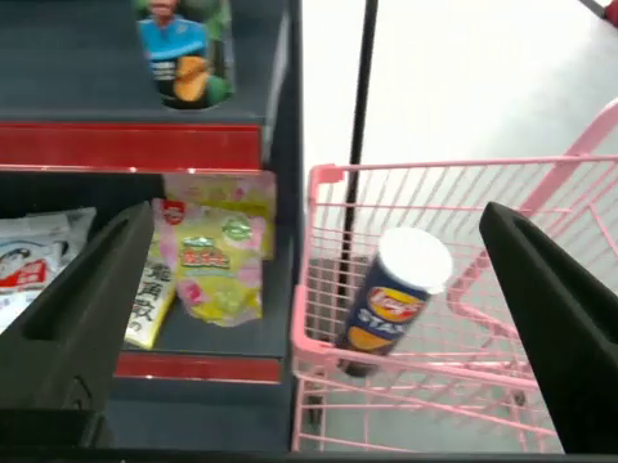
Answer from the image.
1. Which of these is closer to the viewer: the spot at pixel x=421, y=300 or the spot at pixel x=585, y=84?
spot at pixel x=421, y=300
2. how far away is the spot at pixel x=412, y=434 from the camera in this shot
In mm, please. Leave out the unit.
1075
3. Report the depth value at the spot at pixel x=10, y=158. In mm, please. Leave out the unit.
343
4. How much extra depth does the spot at pixel x=285, y=174 have over the spot at pixel x=23, y=85, in mm? Leave out the unit.
363
5. What distance is the spot at pixel x=314, y=76 from the camera at, in mm? Leave out the unit.
2293
6. How far from the spot at pixel x=10, y=158 is the spot at pixel x=412, y=434, in mm? Leave out the unit.
1062
7. Distance of the spot at pixel x=421, y=300 relative to the spot at pixel x=23, y=85, in mm? Leave out the unit.
418
